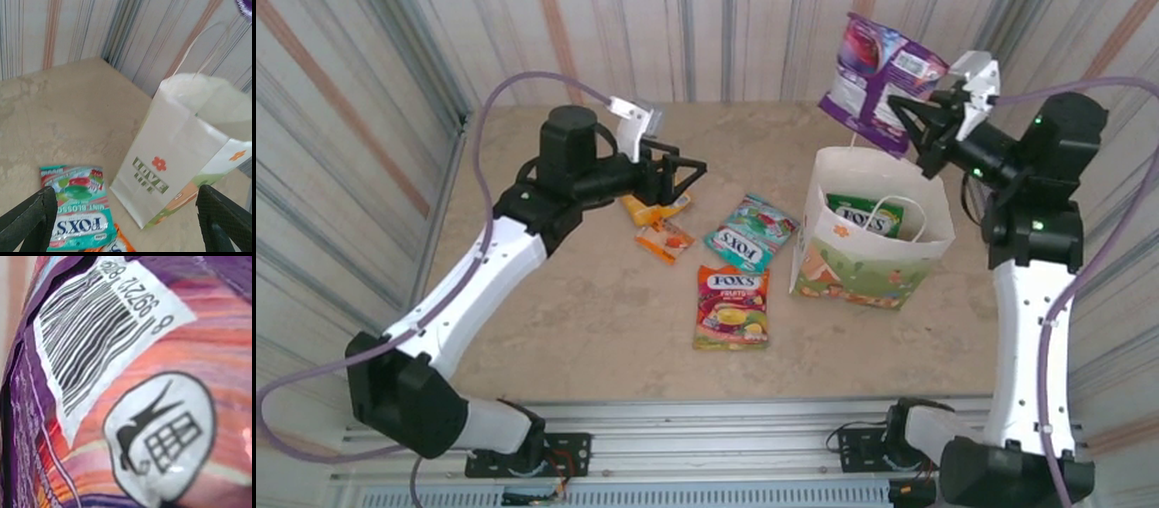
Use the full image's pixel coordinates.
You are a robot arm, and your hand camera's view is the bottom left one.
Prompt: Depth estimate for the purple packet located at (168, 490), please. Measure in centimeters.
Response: 5.4 cm.

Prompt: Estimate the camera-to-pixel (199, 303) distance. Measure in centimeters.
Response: 6.4 cm.

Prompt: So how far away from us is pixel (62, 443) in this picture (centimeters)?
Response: 6.8 cm.

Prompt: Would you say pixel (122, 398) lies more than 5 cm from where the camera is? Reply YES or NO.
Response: YES.

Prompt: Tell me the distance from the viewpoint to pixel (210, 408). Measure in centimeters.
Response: 5.5 cm.

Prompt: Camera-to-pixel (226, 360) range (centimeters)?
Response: 5.7 cm.

